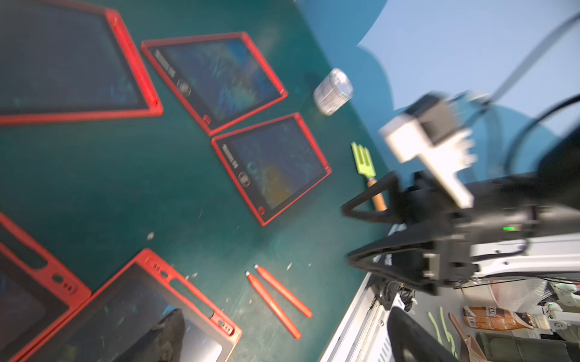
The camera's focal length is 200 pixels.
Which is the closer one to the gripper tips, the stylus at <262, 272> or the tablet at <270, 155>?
stylus

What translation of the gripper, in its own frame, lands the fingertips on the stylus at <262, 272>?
left by 3.2 cm, down by 12.6 cm and forward by 14.3 cm

